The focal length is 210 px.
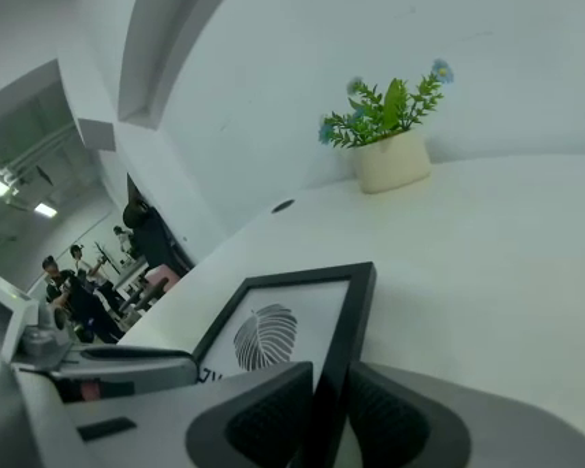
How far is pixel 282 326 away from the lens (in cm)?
14.0

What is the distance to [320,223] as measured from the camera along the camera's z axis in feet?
1.048

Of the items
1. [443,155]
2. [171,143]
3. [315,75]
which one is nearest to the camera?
[443,155]

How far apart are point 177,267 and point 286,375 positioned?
1413mm

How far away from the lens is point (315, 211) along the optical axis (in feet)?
1.254

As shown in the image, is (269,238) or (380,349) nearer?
(380,349)

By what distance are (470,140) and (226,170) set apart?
0.785 m

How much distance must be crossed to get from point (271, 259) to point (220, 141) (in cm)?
61.4

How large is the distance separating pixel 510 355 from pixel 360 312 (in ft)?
0.297

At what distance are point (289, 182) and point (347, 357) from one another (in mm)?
566

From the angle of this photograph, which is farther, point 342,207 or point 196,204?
point 196,204

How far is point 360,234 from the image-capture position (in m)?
0.233

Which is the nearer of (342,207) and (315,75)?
(342,207)

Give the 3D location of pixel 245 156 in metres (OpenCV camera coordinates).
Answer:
(-0.161, -0.259, 0.685)

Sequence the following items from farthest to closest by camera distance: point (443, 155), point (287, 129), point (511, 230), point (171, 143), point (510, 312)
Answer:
point (171, 143) > point (287, 129) > point (443, 155) > point (511, 230) > point (510, 312)

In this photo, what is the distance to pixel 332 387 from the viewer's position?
0.309 feet

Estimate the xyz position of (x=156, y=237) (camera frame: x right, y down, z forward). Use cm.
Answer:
(-86.7, 0.6, 123.3)

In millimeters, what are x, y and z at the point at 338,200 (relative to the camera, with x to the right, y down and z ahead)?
(85, -64, 379)

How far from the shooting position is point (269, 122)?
535 mm

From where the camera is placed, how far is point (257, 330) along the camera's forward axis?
5.82 inches

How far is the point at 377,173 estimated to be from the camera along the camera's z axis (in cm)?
29.9

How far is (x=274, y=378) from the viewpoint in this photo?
0.264 ft

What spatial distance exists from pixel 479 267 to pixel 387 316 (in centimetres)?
7.8
